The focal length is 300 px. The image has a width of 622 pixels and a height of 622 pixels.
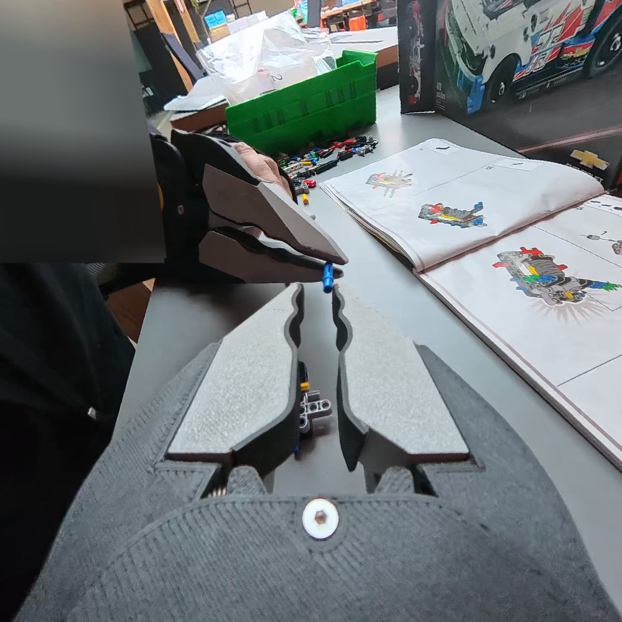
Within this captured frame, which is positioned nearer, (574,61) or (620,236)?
(620,236)

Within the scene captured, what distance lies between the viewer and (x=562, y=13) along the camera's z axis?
0.271 metres

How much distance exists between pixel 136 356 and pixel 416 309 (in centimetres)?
26.4

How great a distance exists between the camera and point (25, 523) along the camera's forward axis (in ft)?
0.659

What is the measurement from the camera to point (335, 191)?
420 mm

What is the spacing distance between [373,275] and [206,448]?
0.789 ft

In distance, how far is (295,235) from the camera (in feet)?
0.534

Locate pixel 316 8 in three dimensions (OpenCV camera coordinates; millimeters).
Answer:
(56, -2672, 2647)

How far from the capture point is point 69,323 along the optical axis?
26.6 centimetres

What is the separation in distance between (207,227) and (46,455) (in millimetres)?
200

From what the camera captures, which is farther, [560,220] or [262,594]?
[560,220]

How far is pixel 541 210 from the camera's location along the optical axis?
263mm

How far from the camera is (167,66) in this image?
4960 millimetres

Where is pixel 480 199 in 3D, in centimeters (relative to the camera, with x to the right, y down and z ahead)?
(17.8, -11.7, 30.6)

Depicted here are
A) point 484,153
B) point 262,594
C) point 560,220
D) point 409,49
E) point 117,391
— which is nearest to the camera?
point 262,594

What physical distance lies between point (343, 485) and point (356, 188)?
36.6cm

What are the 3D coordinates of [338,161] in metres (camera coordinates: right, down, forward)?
(0.048, -0.254, 0.503)

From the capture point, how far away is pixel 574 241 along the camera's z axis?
236 millimetres

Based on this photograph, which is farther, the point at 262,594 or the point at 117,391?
the point at 117,391

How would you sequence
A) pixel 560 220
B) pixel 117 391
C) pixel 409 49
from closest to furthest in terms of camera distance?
pixel 560 220 < pixel 117 391 < pixel 409 49

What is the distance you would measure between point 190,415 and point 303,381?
0.144 metres

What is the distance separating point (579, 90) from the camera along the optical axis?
0.890ft

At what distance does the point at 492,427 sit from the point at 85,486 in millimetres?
87
